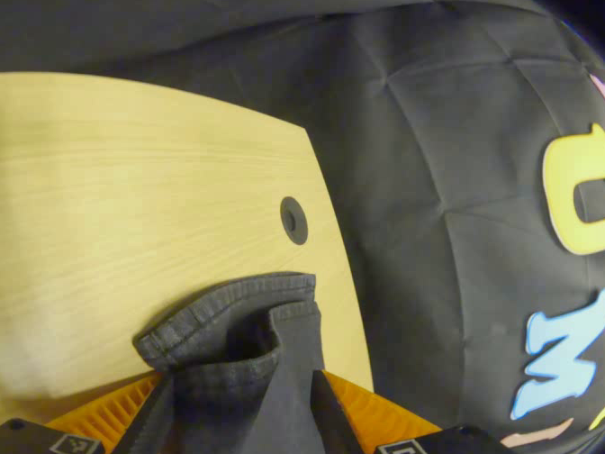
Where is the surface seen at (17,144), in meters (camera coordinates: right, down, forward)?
(-0.145, -0.058, 0.090)

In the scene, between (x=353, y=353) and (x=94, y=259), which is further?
(x=353, y=353)

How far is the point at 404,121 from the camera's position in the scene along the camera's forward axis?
67.4 centimetres

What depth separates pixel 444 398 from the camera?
1.916 ft

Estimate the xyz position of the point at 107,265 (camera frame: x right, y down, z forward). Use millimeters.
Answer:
(-105, 22, 129)

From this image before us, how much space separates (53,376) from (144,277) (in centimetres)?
8.6

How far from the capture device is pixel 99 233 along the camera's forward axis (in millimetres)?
130

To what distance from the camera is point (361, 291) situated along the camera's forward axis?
69.7 centimetres

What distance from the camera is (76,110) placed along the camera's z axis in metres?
0.130

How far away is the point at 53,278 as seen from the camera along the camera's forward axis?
98mm

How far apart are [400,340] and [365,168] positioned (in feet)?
1.612

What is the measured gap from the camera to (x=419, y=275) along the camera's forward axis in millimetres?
649

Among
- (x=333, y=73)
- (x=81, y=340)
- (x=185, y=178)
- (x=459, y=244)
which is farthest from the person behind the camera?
(x=333, y=73)

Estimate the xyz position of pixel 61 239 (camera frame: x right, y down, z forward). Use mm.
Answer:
(-120, 4, 108)

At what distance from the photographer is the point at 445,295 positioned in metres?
0.622

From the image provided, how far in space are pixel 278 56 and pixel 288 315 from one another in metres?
0.921

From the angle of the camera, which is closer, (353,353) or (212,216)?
(212,216)

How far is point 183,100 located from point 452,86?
0.721 m

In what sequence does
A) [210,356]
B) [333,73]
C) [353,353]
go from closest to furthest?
[210,356]
[353,353]
[333,73]

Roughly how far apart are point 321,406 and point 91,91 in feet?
0.866

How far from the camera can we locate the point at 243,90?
842 mm

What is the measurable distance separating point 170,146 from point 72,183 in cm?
9.7

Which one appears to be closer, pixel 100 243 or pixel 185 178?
pixel 100 243
